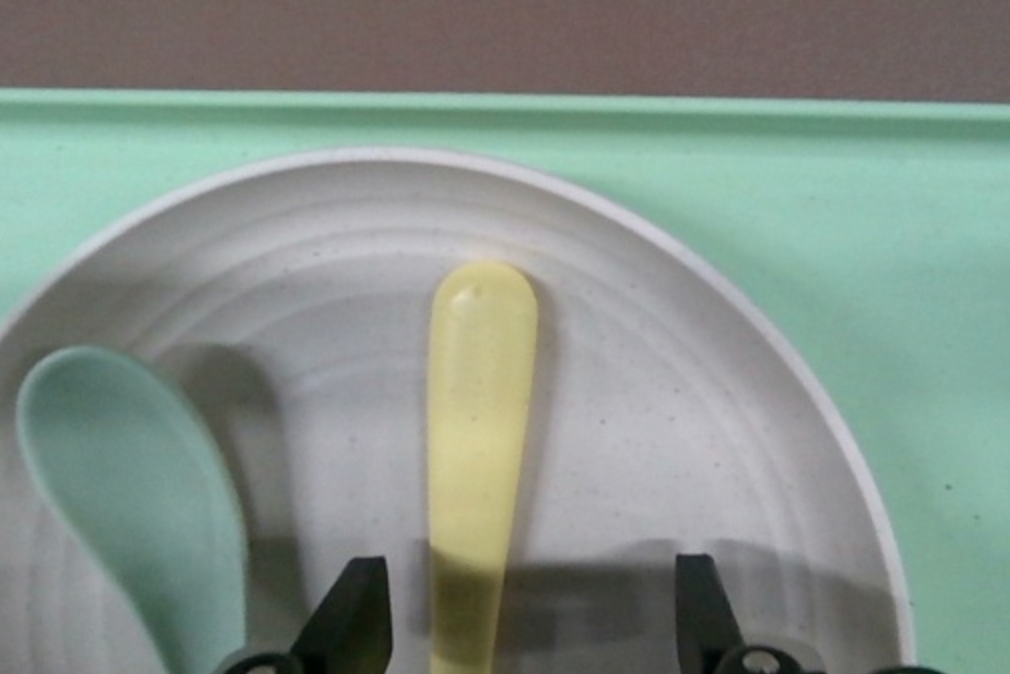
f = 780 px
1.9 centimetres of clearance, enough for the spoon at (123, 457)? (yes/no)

No.

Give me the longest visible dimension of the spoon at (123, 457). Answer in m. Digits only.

0.07

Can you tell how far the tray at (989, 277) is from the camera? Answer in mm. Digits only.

159

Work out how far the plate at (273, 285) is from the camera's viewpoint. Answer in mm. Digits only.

159

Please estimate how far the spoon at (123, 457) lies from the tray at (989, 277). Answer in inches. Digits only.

7

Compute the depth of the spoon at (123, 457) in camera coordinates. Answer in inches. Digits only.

6

